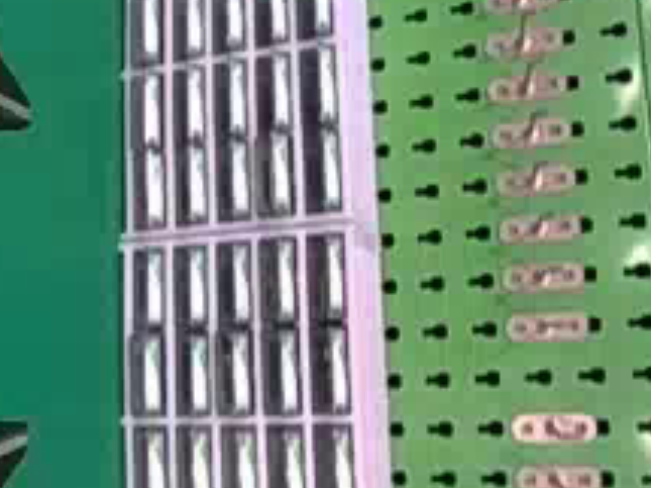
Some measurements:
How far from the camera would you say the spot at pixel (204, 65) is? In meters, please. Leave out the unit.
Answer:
0.618
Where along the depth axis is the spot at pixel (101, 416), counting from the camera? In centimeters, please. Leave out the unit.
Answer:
55.2
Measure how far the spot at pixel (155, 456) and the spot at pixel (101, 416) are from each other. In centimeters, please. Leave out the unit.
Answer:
6.1
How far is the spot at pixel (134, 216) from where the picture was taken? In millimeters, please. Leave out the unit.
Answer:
610
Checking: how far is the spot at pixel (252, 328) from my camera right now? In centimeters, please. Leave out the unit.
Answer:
56.2
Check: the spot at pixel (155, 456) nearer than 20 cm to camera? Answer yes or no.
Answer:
No
